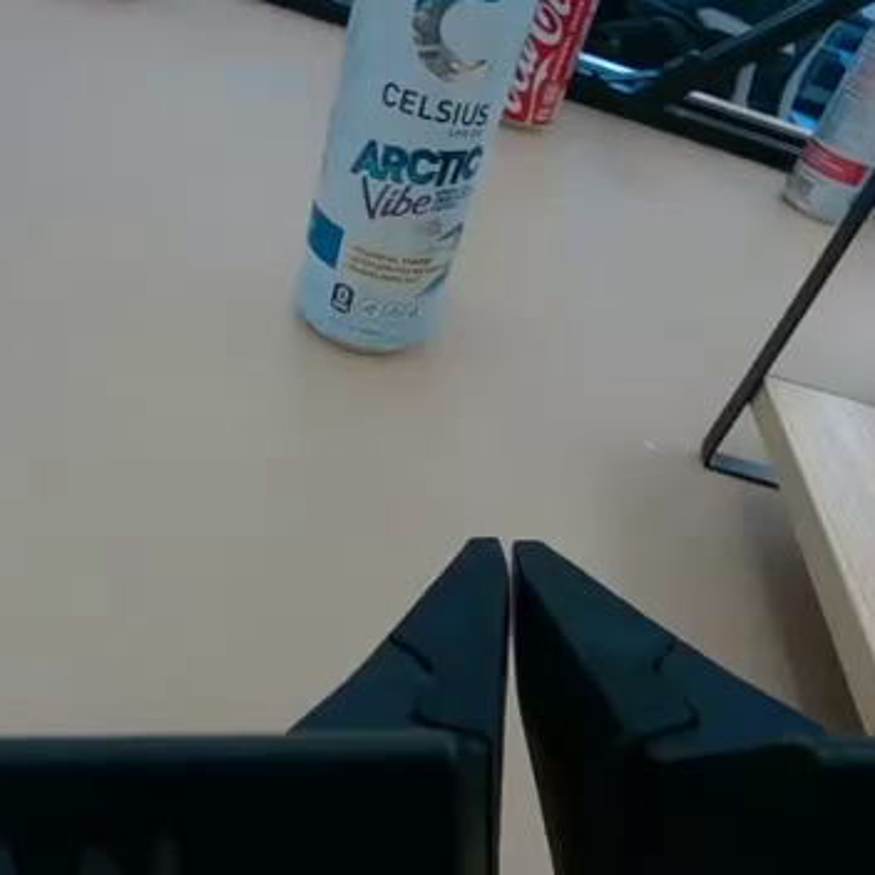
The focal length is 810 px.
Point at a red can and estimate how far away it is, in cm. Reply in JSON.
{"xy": [560, 28], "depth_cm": 54.9}
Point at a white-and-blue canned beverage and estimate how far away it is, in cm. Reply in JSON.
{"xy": [438, 31], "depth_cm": 25.4}
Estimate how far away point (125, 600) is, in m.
0.218
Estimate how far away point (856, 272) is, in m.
0.582
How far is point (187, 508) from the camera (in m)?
0.252
